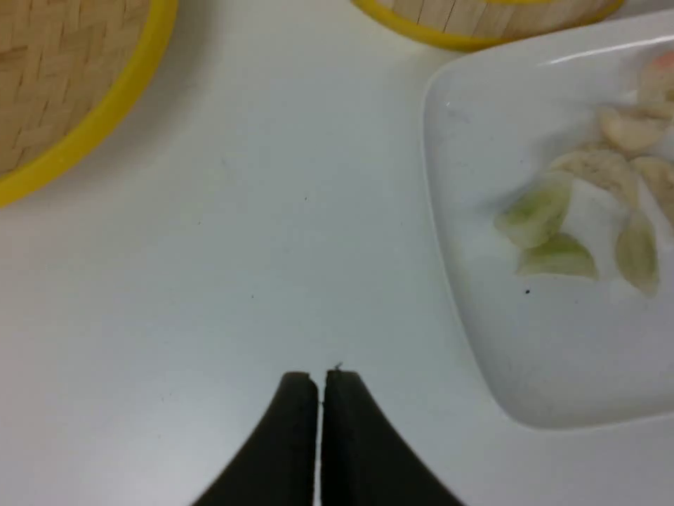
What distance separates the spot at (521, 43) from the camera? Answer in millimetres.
Approx. 393 mm.
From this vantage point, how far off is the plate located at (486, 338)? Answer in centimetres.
Approx. 38 cm.
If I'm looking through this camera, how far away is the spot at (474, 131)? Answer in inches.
Approx. 16 in.
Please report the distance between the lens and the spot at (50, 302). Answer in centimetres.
Approx. 39 cm.
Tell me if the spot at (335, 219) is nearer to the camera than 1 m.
Yes.
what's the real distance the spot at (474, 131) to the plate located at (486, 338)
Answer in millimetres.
Approx. 130 mm.
